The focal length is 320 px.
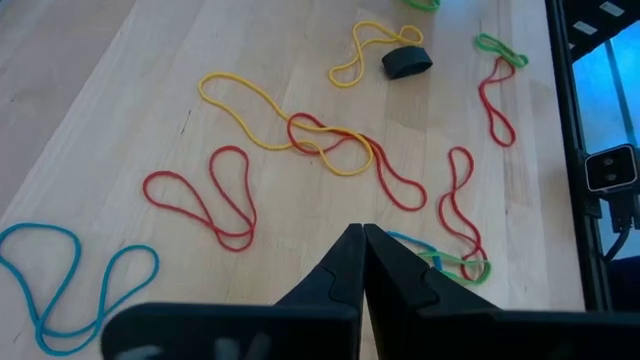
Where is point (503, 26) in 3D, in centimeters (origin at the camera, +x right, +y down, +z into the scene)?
(23.7, -20.7, 42.2)

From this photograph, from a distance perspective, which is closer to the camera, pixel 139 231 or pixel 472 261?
pixel 139 231

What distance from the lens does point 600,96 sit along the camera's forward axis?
6.600 ft

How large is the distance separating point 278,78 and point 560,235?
0.319 meters

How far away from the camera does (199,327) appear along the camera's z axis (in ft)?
0.116

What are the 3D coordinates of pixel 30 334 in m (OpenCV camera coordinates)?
(-0.161, 0.083, 0.177)

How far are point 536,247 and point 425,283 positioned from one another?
12.18 inches

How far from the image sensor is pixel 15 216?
193 millimetres

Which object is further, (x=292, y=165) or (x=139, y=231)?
(x=292, y=165)

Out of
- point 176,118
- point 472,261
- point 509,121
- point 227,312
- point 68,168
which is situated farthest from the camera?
point 509,121

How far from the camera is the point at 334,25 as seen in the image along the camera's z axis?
32.8cm

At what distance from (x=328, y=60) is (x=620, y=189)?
316mm

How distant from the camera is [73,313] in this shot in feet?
0.609

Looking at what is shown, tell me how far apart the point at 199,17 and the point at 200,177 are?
150mm

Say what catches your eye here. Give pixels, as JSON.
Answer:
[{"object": "blue band", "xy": [64, 285]}]

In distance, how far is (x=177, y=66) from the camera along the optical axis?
0.852ft

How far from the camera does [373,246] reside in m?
0.087

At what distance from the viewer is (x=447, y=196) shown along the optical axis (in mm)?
298
